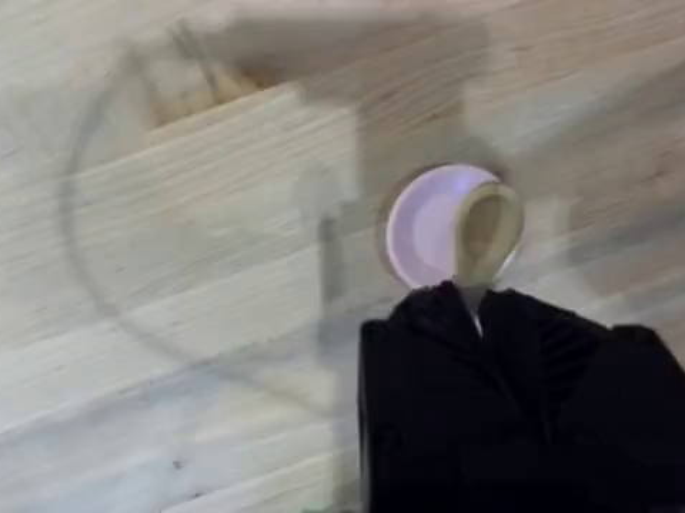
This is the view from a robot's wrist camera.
The camera sees the pink plate at (425,230) at a depth of 305mm.
Along the camera's viewing axis, the surface at (259,337) is 321mm out.
The surface at (10,200) has a depth from the camera of 287mm.
The scene depth at the small wooden spoon at (487,230) is 190mm.
